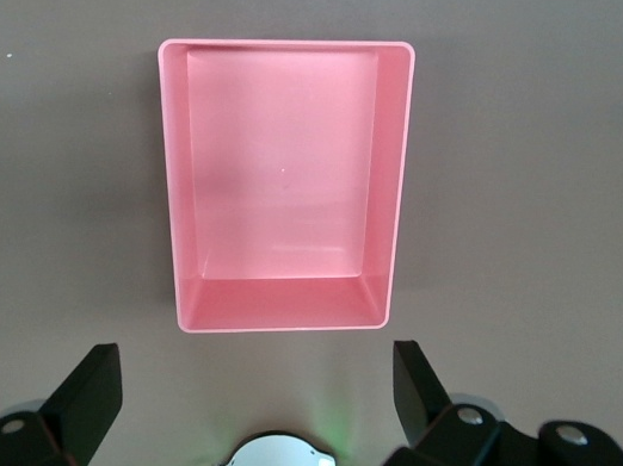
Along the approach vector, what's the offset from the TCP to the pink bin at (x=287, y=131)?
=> 40.5 centimeters
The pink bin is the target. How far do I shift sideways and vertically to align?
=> 1.3 centimeters right and 7.4 centimeters up
